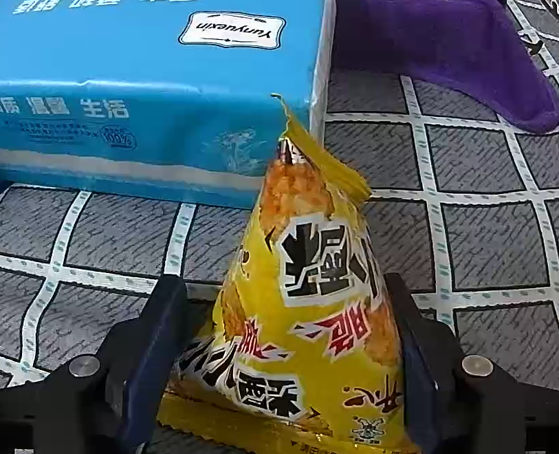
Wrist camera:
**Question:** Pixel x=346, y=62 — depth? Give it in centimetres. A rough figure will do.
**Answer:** 18 cm

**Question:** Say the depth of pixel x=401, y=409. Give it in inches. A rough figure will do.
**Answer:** 3 in

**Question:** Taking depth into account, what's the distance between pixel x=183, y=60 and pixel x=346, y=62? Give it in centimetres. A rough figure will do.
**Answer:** 10 cm

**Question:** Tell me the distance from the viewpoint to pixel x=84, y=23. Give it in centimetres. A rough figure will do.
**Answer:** 11 cm

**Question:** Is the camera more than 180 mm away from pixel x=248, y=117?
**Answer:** No

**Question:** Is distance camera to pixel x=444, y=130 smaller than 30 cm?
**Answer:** Yes

